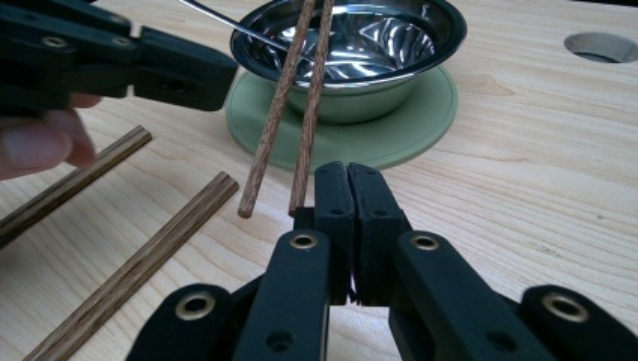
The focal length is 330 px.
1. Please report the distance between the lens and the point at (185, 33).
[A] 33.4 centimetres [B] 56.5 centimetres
[A] 33.4 centimetres
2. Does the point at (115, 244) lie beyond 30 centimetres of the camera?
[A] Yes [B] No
[B] No
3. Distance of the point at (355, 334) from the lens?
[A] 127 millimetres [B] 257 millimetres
[A] 127 millimetres
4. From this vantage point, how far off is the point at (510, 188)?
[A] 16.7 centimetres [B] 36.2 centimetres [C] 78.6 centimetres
[A] 16.7 centimetres
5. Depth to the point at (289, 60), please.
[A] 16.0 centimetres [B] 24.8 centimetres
[A] 16.0 centimetres
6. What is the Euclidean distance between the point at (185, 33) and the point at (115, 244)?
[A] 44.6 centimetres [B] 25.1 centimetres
[B] 25.1 centimetres
